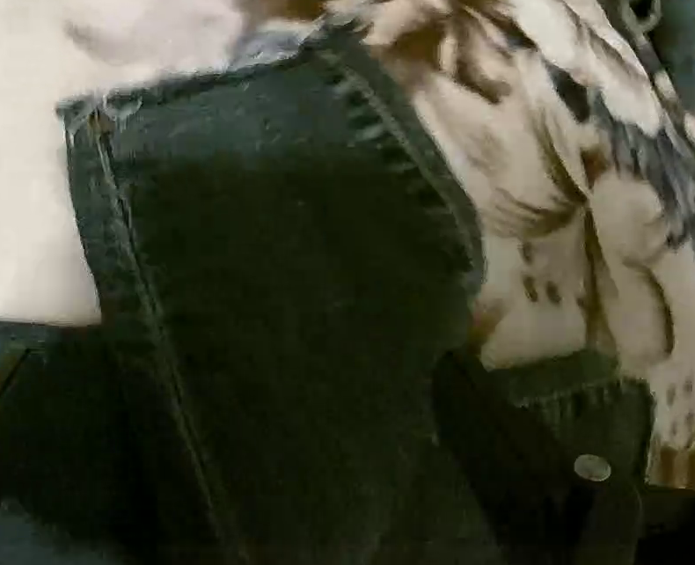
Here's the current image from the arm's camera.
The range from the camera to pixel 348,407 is 127 mm.
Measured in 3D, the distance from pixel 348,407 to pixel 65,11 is 129 mm.
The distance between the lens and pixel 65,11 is 117 mm.
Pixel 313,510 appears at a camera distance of 119 mm.
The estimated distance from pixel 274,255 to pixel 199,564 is 77 mm.
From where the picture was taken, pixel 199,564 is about 109 mm away.
